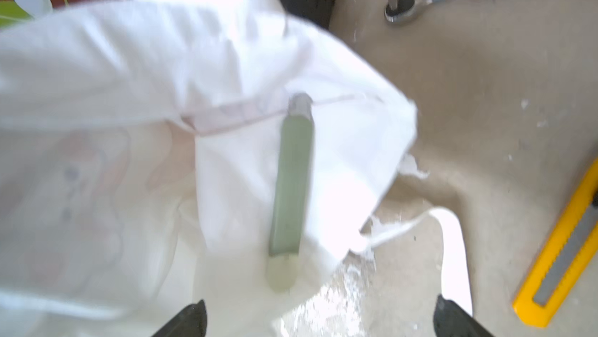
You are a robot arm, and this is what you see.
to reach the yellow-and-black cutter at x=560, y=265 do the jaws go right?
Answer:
Yes
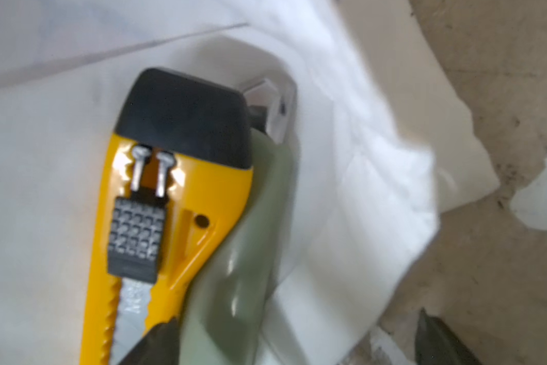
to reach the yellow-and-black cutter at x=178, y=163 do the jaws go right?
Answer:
No
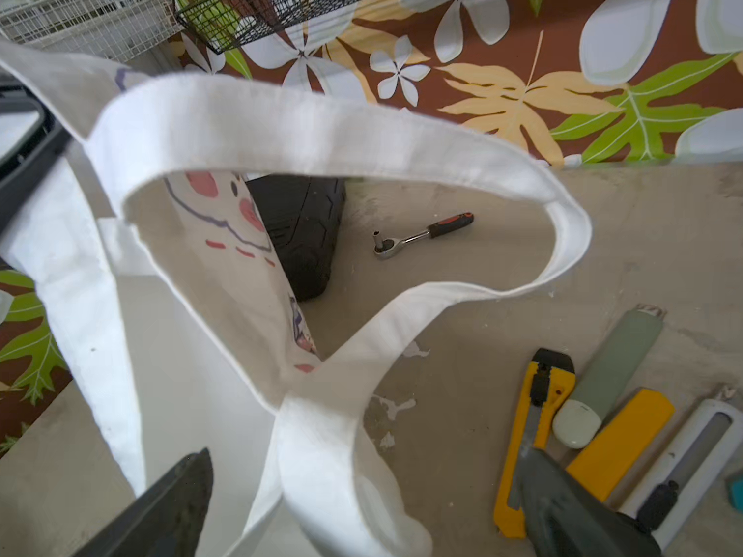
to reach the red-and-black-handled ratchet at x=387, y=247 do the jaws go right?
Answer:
Yes
